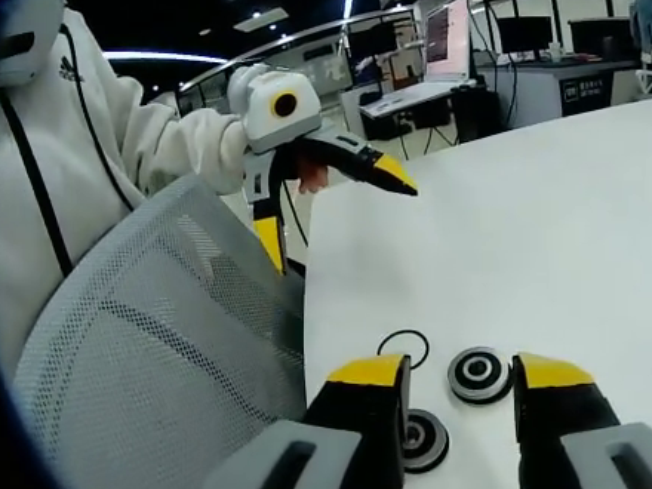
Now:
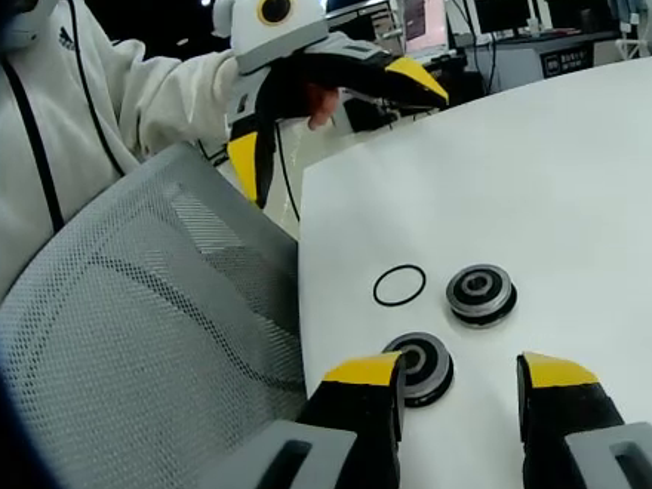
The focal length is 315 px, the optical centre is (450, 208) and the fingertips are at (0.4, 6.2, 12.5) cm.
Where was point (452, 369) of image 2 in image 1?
[448, 445]
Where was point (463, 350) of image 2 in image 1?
[459, 428]
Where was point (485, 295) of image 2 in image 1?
[484, 381]
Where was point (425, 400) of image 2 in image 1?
[422, 469]
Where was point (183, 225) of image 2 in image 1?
[192, 259]
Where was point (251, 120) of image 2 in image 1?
[268, 203]
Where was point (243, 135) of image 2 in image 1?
[265, 217]
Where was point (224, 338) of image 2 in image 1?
[233, 383]
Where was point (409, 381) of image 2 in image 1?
[410, 455]
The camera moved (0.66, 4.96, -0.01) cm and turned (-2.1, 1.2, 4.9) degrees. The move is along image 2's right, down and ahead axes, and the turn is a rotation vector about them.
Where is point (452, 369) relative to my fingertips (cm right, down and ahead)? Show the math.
Same point in image 1: (448, 445)
Lens distortion: too large to triangulate
Depth by eye ≈ 16.0 cm
Right of the camera ≈ 0.1 cm
Down from the camera ≈ 9.0 cm
From the fingertips = (right, down, depth) − fingertips = (0.1, 9.0, 16.0) − (0.4, 6.2, 12.5) = (-0.3, 2.8, 3.5) cm
Between the fingers? no
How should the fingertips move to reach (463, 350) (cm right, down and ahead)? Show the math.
Same point in image 1: (459, 428)
Lens distortion: too large to triangulate
Depth by eye ≈ 17.7 cm
Right of the camera ≈ 0.7 cm
Down from the camera ≈ 8.6 cm
From the fingertips = (right, down, depth) − fingertips = (0.7, 8.6, 17.7) − (0.4, 6.2, 12.5) = (0.3, 2.4, 5.2) cm
Between the fingers? no
